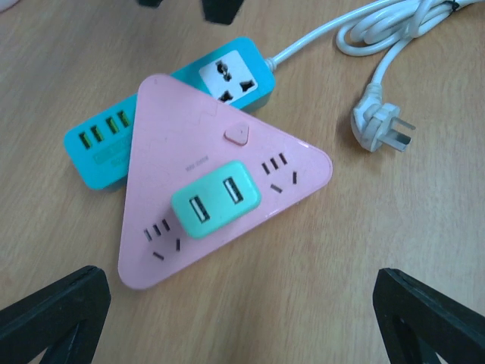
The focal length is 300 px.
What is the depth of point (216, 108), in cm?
18.8
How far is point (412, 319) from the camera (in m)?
0.074
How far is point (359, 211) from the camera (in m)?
0.207
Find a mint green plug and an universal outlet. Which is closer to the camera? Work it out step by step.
Mint green plug: at (226, 193), depth ≈ 13.9 cm
Universal outlet: at (191, 136), depth ≈ 18.6 cm
Comparison: 13.9 < 18.6
Answer: mint green plug
